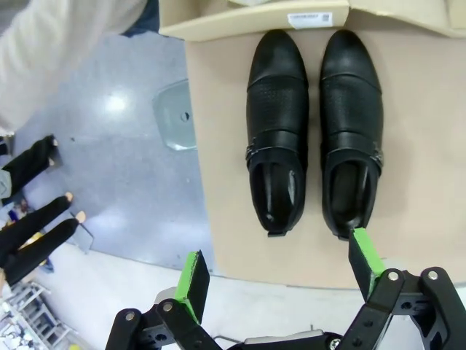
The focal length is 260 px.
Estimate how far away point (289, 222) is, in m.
0.328
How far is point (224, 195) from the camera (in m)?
0.453
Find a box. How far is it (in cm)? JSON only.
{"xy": [202, 25], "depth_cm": 26.6}
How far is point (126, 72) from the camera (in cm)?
143.2
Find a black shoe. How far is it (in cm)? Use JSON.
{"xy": [277, 112], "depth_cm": 31.0}
